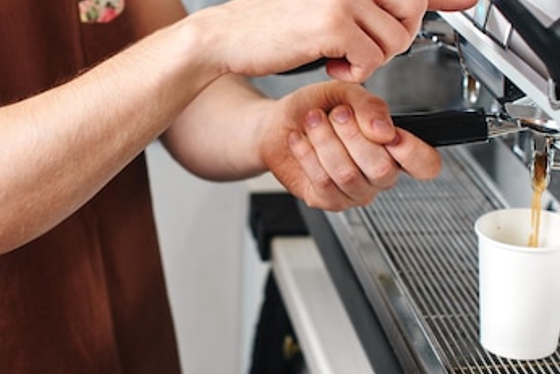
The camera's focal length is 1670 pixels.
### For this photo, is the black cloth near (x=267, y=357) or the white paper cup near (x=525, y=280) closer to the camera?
the white paper cup

